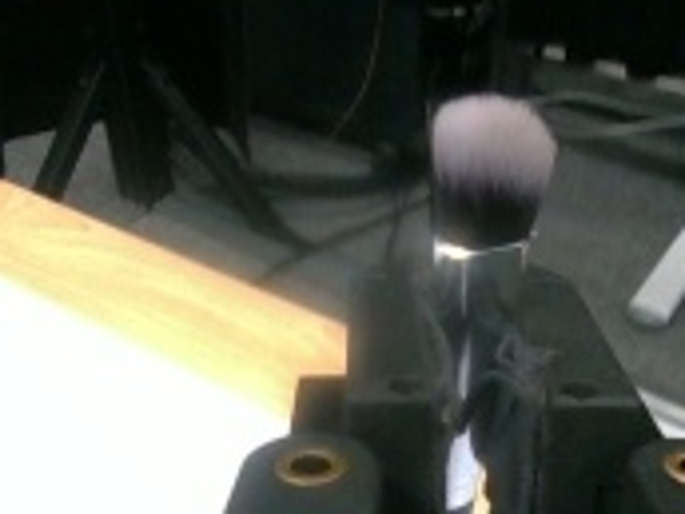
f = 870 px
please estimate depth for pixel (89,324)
50.6 cm
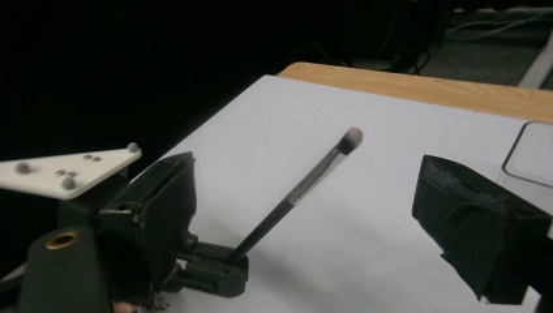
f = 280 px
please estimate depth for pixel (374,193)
32.6 cm
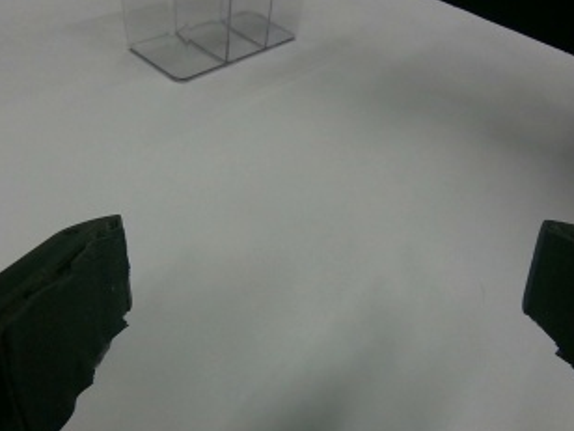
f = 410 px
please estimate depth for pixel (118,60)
27.5 cm
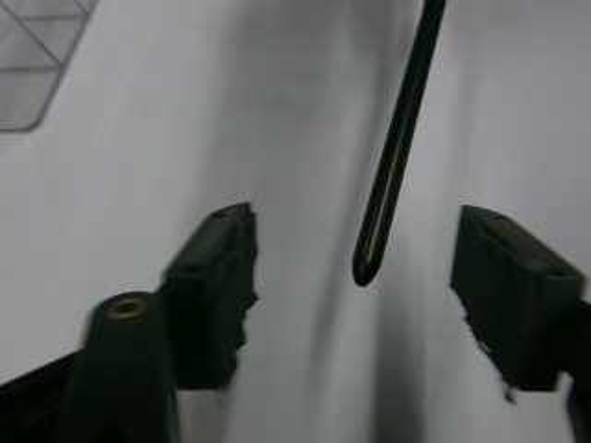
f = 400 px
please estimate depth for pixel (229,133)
19.2 cm
